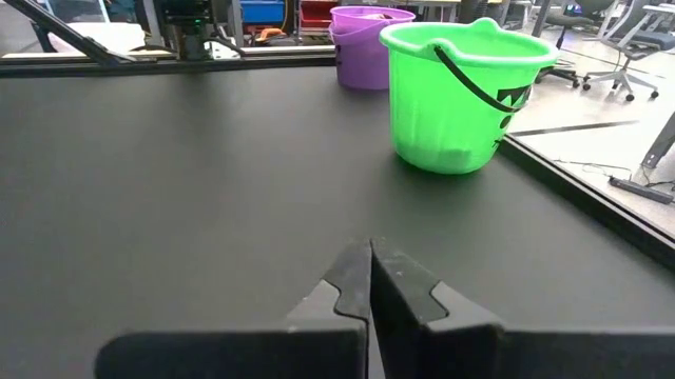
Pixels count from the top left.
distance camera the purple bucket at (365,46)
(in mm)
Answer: 553 mm
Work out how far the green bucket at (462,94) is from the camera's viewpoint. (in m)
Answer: 0.299 m
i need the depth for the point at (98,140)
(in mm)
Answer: 408 mm
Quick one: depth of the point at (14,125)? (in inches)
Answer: 16.8 in
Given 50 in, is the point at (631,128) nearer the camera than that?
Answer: No
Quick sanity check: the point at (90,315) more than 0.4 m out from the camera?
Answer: No
